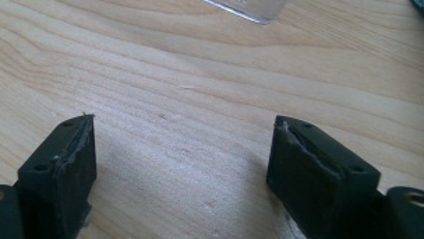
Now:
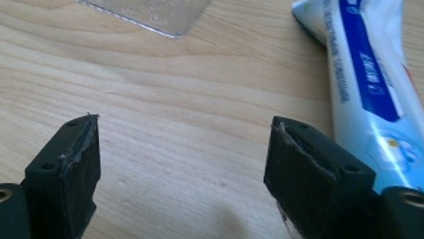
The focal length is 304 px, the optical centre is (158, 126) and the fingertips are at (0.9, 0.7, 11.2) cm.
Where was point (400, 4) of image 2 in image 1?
out of view
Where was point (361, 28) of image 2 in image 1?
out of view
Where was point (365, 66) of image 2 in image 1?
out of view
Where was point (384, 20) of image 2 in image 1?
out of view
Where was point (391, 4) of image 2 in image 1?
out of view
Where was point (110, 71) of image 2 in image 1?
[186, 62]
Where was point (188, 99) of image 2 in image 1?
[284, 102]
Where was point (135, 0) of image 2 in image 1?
out of view
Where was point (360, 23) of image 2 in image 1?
out of view
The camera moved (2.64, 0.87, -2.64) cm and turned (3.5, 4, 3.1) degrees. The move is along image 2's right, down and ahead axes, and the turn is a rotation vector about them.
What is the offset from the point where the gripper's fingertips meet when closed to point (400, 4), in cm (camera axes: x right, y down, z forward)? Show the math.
Match in image 1: out of view, so can't triangulate
Estimated depth ≈ 15.0 cm
Right of the camera ≈ 12.1 cm
Down from the camera ≈ -6.1 cm
Offset = (right, down, depth) − fingertips = (12.1, -6.1, 15.0) − (0.9, 0.7, 11.2) = (11.2, -6.8, 3.8) cm
If I closed now, would that point be between the fingertips? no
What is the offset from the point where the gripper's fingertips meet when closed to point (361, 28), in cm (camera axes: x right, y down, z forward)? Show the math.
Match in image 1: out of view, so can't triangulate
Estimated depth ≈ 13.1 cm
Right of the camera ≈ 8.9 cm
Down from the camera ≈ -4.3 cm
Offset = (right, down, depth) − fingertips = (8.9, -4.3, 13.1) − (0.9, 0.7, 11.2) = (8.0, -5.0, 1.9) cm
If I closed now, would that point be between the fingertips? no
